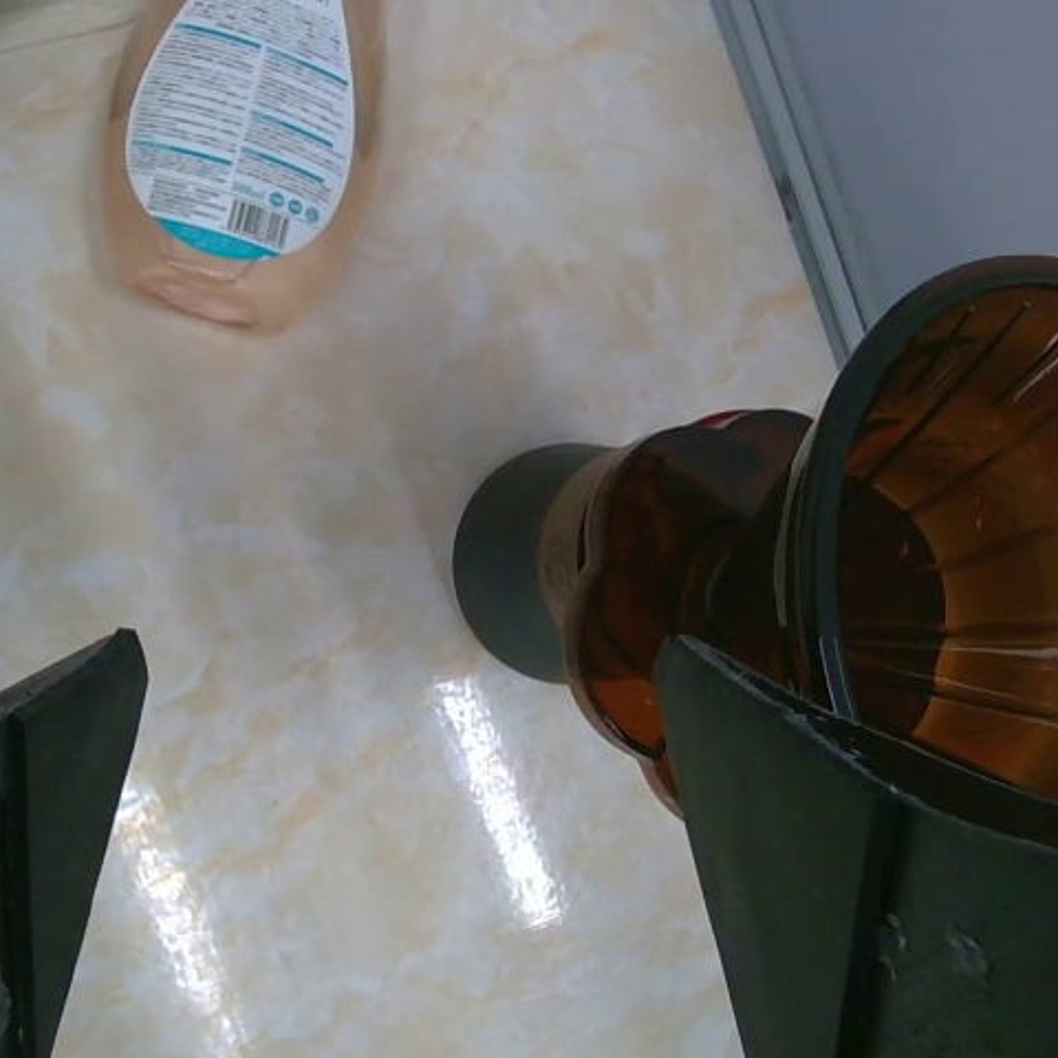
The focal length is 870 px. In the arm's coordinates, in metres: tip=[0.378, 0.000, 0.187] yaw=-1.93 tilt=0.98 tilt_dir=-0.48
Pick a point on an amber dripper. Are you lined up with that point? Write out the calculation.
Amber dripper: at (918, 598)
Where the gripper would land if lowered vertically: (324, 638)
Error right in the picture ≈ 0.119 m
Error up in the picture ≈ 0.011 m
Picture right, in the arm's axes = (cos(yaw), sin(yaw)) = (cos(-1.93), sin(-1.93)) = (-0.352, -0.936)
Picture up, in the arm's axes = (-sin(yaw), cos(yaw)) = (0.936, -0.352)
Move = error right × picture right + error up × picture up = 0.119 × (-0.352, -0.936) + 0.011 × (0.936, -0.352) = (-0.032, -0.115) m
Goal = tip + move = (0.378, 0.000) + (-0.032, -0.115) = (0.346, -0.115) m
Distance to move = √((-0.032)² + (-0.115)²) = 0.119 m
Lined up (within 0.02 m)? 0.119 ≥ 0.02, so no
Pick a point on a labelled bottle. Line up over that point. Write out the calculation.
Labelled bottle: at (247, 133)
Where the gripper would land if lowered vertically: (324, 638)
Error right in the picture ≈ -0.031 m
Error up in the picture ≈ 0.156 m
Picture right, in the arm's axes = (cos(yaw), sin(yaw)) = (cos(-1.93), sin(-1.93)) = (-0.352, -0.936)
Picture up, in the arm's axes = (-sin(yaw), cos(yaw)) = (0.936, -0.352)
Move = error right × picture right + error up × picture up = -0.031 × (-0.352, -0.936) + 0.156 × (0.936, -0.352) = (0.157, -0.026) m
Goal = tip + move = (0.378, 0.000) + (0.157, -0.026) = (0.535, -0.026) m
Distance to move = √(0.157² + (-0.026)²) = 0.159 m
Lined up before moving (within 0.02 m)? 0.159 ≥ 0.02, so no
